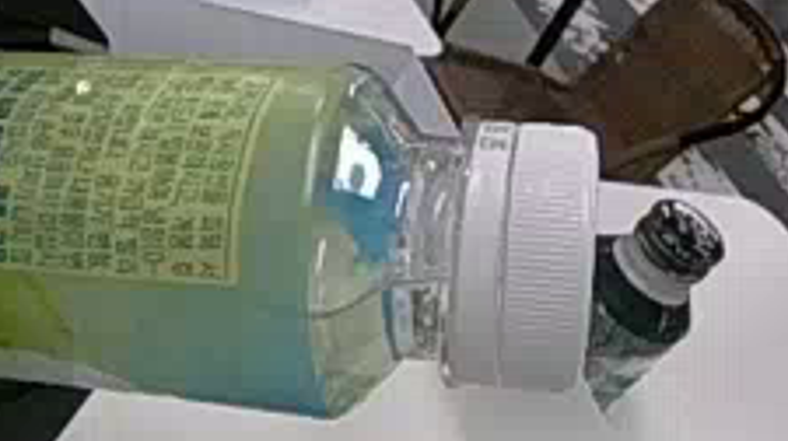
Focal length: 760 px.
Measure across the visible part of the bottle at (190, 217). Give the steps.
True size ≈ 5.2 cm
Endpoints: (183, 395), (197, 66)
Size in pixels = sqrt((197 - 183)^2 + (395 - 66)^2) = 329 px
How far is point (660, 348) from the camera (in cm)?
34.9
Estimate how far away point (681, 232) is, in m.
0.336
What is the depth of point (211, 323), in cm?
10.8
